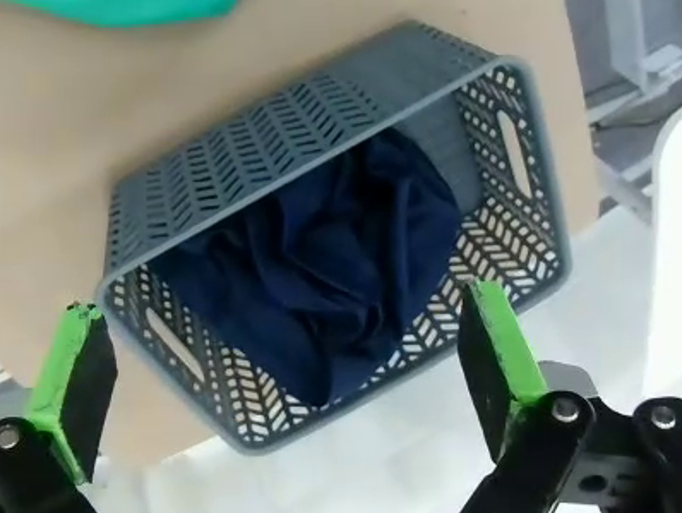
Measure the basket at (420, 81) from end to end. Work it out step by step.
Real span ~ 30.2 cm
Edge pixels: (141, 347), (541, 120)
Apparent span = sqrt((541 - 141)**2 + (347 - 120)**2) = 460 px
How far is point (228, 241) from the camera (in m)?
0.395
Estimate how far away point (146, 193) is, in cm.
42.1
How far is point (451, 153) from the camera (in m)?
0.529
